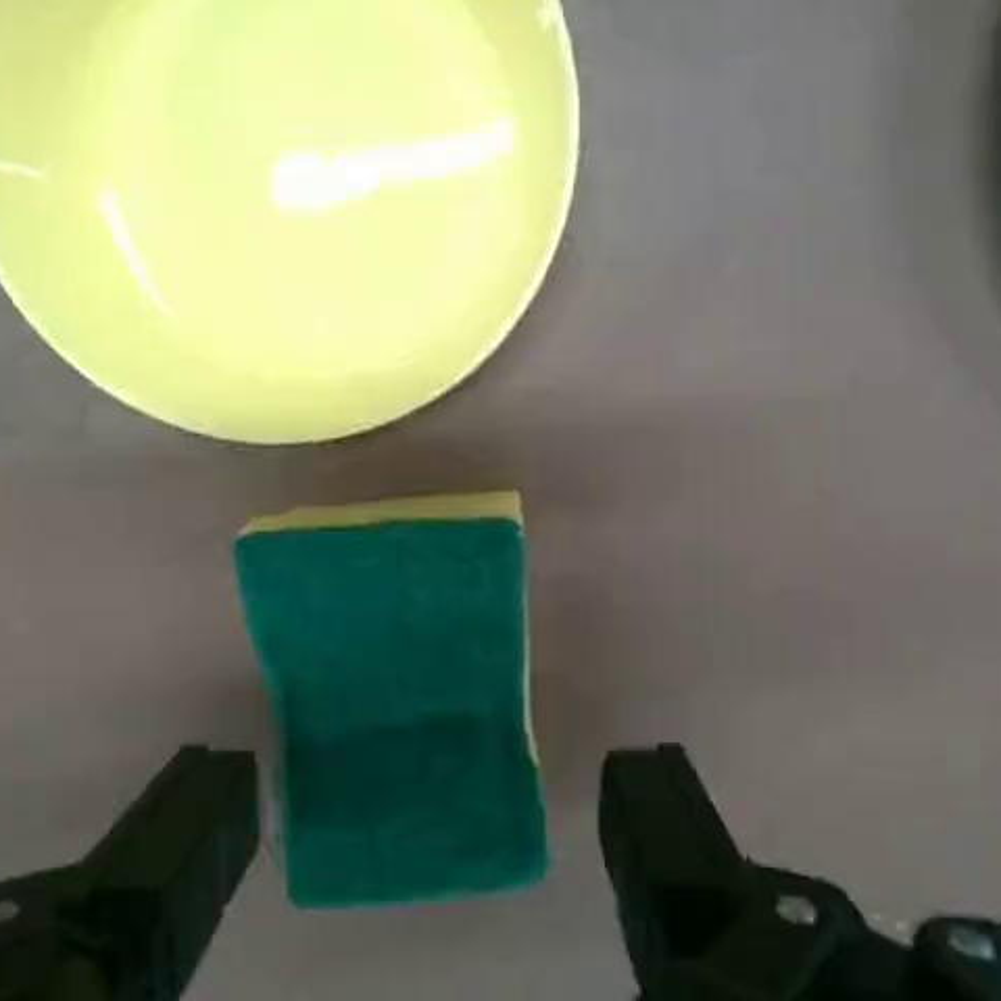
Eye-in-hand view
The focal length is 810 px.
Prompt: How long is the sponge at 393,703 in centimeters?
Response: Approximately 9.9 cm.

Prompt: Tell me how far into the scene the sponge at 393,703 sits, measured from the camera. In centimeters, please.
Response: About 19.2 cm.

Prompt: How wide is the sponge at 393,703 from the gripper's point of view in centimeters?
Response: It's about 6.2 cm across.

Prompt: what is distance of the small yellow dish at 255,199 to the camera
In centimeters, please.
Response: Roughly 19.0 cm from the viewpoint.

